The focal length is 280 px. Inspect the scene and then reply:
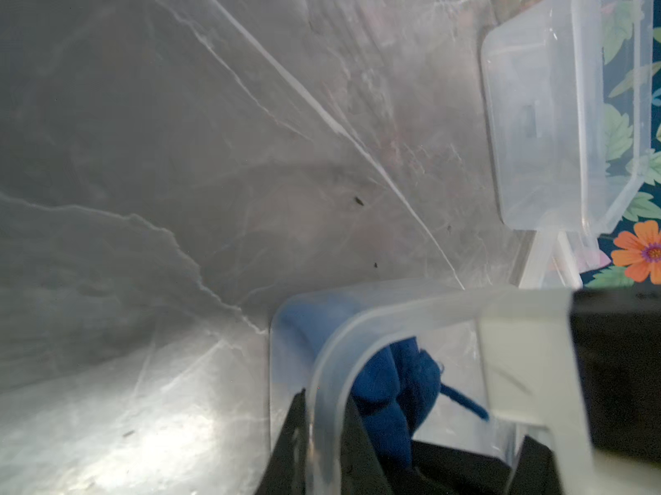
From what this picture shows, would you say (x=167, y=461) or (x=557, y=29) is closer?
(x=167, y=461)

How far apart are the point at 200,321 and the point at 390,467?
9.5 centimetres

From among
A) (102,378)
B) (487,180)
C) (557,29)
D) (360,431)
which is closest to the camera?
(360,431)

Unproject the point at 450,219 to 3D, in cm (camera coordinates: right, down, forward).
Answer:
(9.4, -2.1, 21.9)

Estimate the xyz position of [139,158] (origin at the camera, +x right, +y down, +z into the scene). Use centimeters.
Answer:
(-7.1, -3.1, 10.3)

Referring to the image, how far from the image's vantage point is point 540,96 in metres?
0.205

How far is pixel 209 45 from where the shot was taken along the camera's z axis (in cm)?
11.5

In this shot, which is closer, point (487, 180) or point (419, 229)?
point (419, 229)

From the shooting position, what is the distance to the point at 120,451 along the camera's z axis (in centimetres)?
10.3

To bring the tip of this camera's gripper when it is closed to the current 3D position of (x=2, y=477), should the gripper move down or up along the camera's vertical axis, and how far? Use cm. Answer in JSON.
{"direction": "down", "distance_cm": 1.8}

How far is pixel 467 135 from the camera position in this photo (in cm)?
22.7

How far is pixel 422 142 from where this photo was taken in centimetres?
19.5

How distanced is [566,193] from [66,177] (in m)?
0.298

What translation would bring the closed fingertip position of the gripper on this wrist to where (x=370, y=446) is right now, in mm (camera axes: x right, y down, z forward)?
(11, -4, -26)

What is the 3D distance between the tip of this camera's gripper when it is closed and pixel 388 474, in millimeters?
41

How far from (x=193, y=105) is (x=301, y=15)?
2.86 inches

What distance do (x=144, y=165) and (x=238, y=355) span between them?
3.33 inches

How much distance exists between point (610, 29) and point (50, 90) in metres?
0.426

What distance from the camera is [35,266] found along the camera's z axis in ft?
0.290

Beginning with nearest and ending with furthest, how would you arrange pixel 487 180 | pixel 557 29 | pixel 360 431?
1. pixel 360 431
2. pixel 557 29
3. pixel 487 180

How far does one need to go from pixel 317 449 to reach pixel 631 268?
59.7cm

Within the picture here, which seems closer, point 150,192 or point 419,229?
point 150,192

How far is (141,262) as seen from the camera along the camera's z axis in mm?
105

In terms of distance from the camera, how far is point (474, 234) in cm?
24.1

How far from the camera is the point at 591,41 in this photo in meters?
0.179

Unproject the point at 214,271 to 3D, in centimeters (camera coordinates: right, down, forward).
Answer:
(-5.1, 1.0, 12.0)

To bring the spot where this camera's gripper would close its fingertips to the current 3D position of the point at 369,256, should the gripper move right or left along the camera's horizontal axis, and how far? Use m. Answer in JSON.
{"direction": "right", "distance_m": 0.025}
